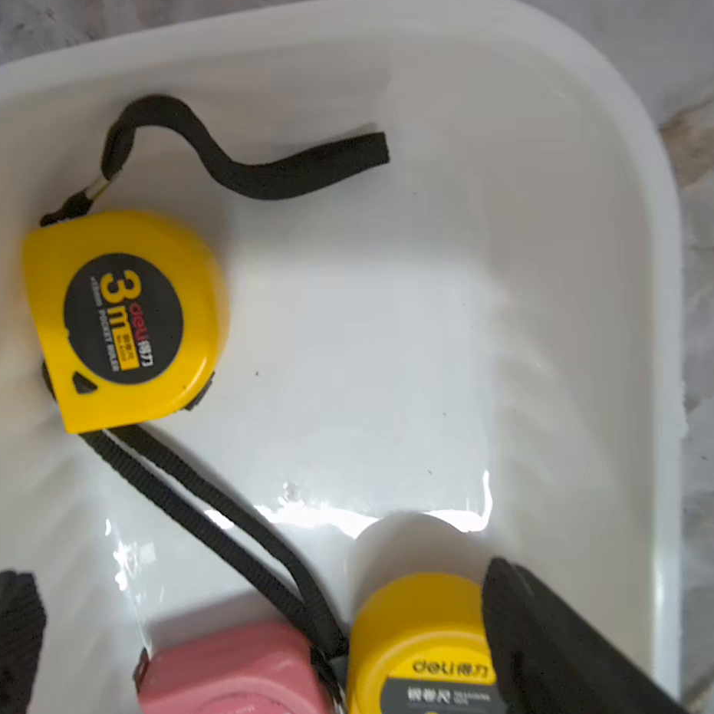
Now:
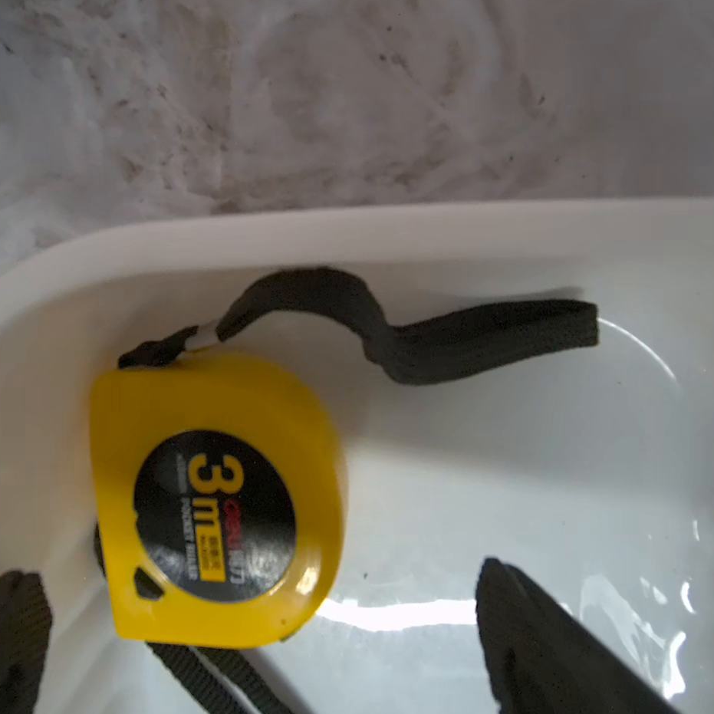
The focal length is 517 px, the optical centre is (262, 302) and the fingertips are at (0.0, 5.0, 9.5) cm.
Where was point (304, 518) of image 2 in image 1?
[188, 306]
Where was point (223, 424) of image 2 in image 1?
[121, 247]
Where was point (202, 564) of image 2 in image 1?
[121, 357]
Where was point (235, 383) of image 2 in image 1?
[127, 217]
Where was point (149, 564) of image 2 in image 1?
[83, 367]
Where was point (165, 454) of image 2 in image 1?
[82, 279]
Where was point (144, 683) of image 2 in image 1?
[101, 491]
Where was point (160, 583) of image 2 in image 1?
[93, 379]
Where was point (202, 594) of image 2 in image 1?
[124, 381]
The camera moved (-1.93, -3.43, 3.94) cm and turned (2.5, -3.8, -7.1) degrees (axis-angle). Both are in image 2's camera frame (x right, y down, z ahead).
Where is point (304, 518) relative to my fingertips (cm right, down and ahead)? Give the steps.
In image 1: (188, 306)
Lens distortion: small
With the camera's turn undone = (188, 306) rotated by (-2.5, 3.8, 7.1) degrees = (221, 321)
Shift in y = 321 − 518 = -197 px
Pixels from centre = 321 − 302 = 19 px
Depth = (focal length × move down − pixels from centre × move ahead) / shift = (517 × (-3.43) − 19 × 3.94) / (-197) = (-1773.31 − 74.86) / (-197) = -1848.17 / (-197) = 9.4 cm
Right of the camera ≈ 0.7 cm
Down from the camera ≈ 3.6 cm
From the fingertips = (right, down, depth) − fingertips = (0.7, 3.6, 9.4) − (0.0, 5.0, 9.5) = (0.7, -1.4, -0.1) cm
Between the fingers? maybe
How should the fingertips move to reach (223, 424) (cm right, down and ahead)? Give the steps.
In image 1: (121, 247)
Lens distortion: small, but non-square pixels can throw off triangulation
Depth by eye ≈ 10.1 cm
Right of the camera ≈ -0.8 cm
Down from the camera ≈ 2.2 cm
From the fingertips = (right, down, depth) − fingertips = (-0.8, 2.2, 10.1) − (0.0, 5.0, 9.5) = (-0.8, -2.8, 0.6) cm
Between the fingers? no
